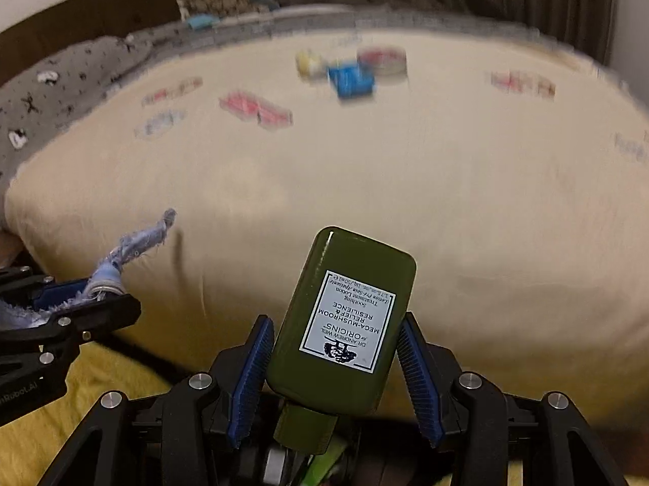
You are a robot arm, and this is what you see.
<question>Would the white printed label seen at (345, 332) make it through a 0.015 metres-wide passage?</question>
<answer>no</answer>
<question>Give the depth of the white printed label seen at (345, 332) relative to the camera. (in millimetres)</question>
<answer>100</answer>
